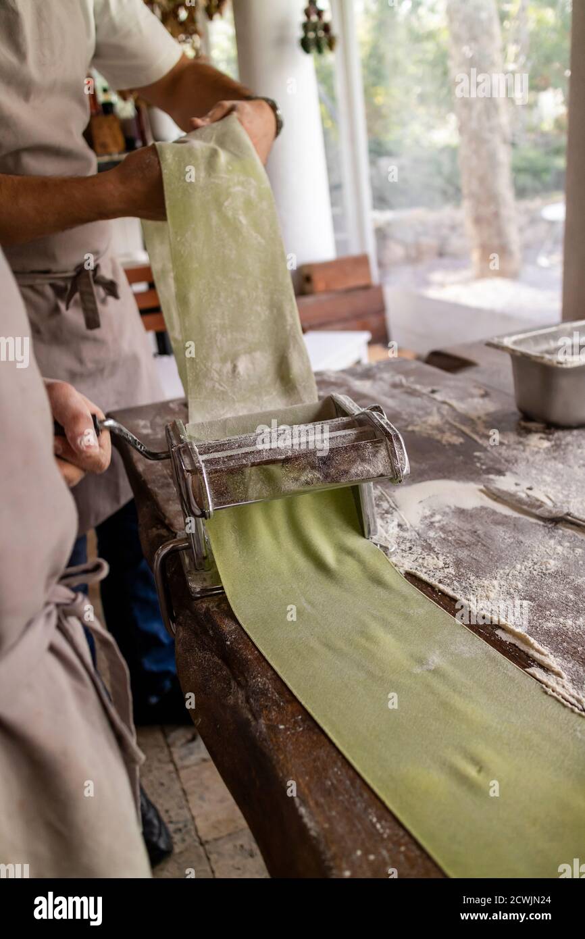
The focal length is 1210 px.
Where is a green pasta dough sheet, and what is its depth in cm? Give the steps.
Position in the image: (225, 278)
Edge pixels: (200, 132), (250, 411)
Apparent span = √((250 − 200)² + (411 − 132)²) = 283 px
Actual span ≈ 35.0 cm
Depth = focal length × actual span ÷ apparent span = 1210 × 35.0 ÷ 283 = 149.6 cm
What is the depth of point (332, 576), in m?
1.272
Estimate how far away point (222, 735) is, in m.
1.150
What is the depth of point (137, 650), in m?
1.869
